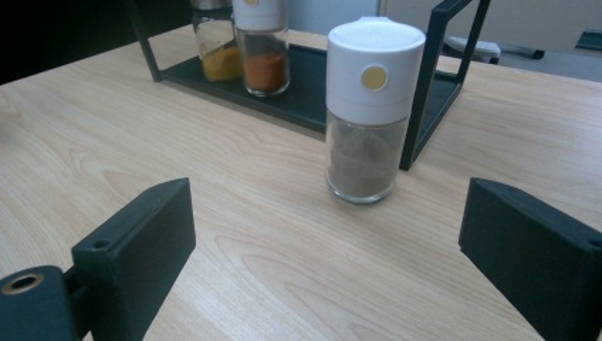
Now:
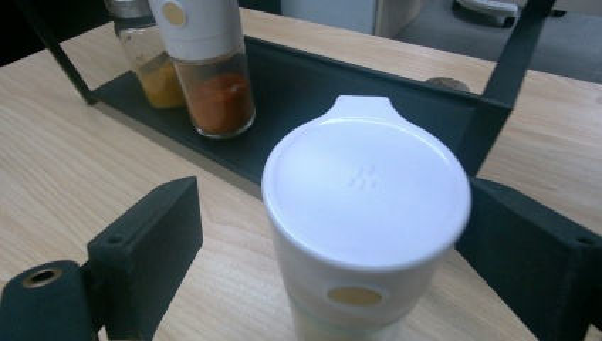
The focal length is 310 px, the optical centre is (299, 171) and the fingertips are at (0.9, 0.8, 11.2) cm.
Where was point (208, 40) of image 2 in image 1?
[268, 17]
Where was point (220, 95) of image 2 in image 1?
[268, 61]
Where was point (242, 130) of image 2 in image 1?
[280, 90]
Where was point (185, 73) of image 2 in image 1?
[247, 42]
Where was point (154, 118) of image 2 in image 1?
[211, 86]
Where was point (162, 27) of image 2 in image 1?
[238, 7]
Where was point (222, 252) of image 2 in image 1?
[271, 157]
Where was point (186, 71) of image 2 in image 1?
[248, 41]
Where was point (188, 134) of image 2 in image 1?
[239, 94]
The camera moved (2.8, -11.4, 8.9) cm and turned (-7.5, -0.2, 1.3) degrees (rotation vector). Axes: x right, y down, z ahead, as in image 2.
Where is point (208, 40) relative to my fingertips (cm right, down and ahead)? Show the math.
Same point in image 1: (268, 17)
Lens distortion: small
Without the rotation = (268, 17) rotated by (7.5, 0.2, -1.3) degrees = (262, -37)
Parallax in y = -37 - 40 = -77 px
Pixels from centre = -37 - 171 = -208 px
Depth = (focal length * move down - pixels from centre * move ahead) / parallax = (310 * (-11.4) - (-208) * 8.9) / (-77) = (-3534 - (-1851.2)) / (-77) = -1682.8 / (-77) = 21.9 cm
Right of the camera = (x - centre x) * depth / focal length = (208 - 299) * 21.9 / 310 = -6.4 cm
Down from the camera = (y - centre y) * depth / focal length = (40 - 171) * 21.9 / 310 = -9.3 cm
From the fingertips = (right, down, depth) - fingertips = (-6.4, -9.3, 21.9) - (0.9, 0.8, 11.2) = (-7.3, -10.1, 10.7) cm
Would the fingertips close on that exact spot? no
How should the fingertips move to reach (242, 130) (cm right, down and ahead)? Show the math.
Same point in image 1: (280, 90)
Lens distortion: small
Without the rotation = (280, 90) rotated by (7.5, 0.2, -1.3) degrees = (278, 45)
Parallax in y = 45 - 130 = -85 px
Pixels from centre = 45 - 171 = -126 px
Depth = (focal length * move down - pixels from centre * move ahead) / parallax = (310 * (-11.4) - (-126) * 8.9) / (-85) = (-3534 - (-1121.4)) / (-85) = -2412.6 / (-85) = 28.4 cm
Right of the camera = (x - centre x) * depth / focal length = (242 - 299) * 28.4 / 310 = -5.2 cm
Down from the camera = (y - centre y) * depth / focal length = (130 - 171) * 28.4 / 310 = -3.8 cm
From the fingertips = (right, down, depth) - fingertips = (-5.2, -3.8, 28.4) - (0.9, 0.8, 11.2) = (-6.1, -4.6, 17.2) cm
Would the fingertips close on that exact spot? no
